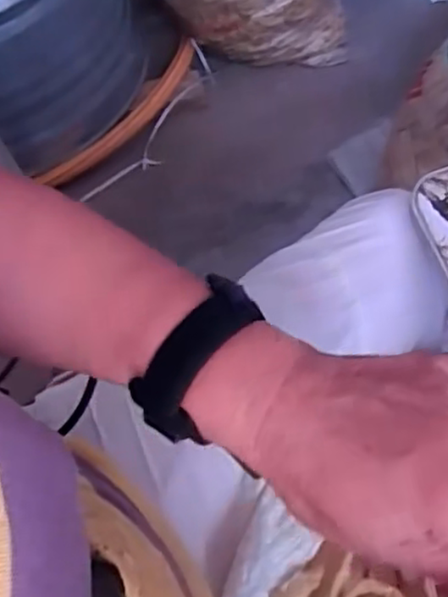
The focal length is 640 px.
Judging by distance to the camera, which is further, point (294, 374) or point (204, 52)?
point (204, 52)

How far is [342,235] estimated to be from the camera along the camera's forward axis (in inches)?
17.74

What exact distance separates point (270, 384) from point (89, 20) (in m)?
1.026

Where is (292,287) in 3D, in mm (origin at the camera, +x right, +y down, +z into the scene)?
(49, -9, 450)

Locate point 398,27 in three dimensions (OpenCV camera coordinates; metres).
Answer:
(0.378, -0.592, 1.291)

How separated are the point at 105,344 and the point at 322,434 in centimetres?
9.9

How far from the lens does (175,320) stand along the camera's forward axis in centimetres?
28.8

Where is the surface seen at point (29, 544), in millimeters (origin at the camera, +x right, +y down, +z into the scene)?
(-53, 68, 214)

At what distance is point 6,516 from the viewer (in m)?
0.211

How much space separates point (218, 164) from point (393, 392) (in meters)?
0.967

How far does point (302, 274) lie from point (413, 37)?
1015mm

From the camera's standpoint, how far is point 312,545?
45.9cm

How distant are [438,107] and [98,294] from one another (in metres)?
0.732

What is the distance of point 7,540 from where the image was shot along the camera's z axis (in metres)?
0.208

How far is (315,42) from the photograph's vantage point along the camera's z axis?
4.046 ft

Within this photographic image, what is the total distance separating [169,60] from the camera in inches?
52.57

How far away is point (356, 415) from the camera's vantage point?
0.255 meters

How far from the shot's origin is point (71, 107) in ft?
3.826

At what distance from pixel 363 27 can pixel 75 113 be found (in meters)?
0.652
